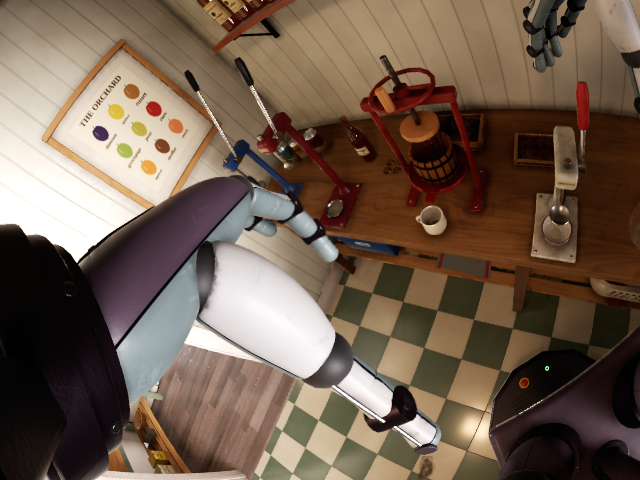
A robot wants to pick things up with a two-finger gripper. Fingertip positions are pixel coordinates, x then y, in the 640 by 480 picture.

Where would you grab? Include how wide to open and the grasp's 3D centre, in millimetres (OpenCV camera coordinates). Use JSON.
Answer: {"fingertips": [[427, 236], [450, 218]], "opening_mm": 88, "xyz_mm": [341, -36, 792]}

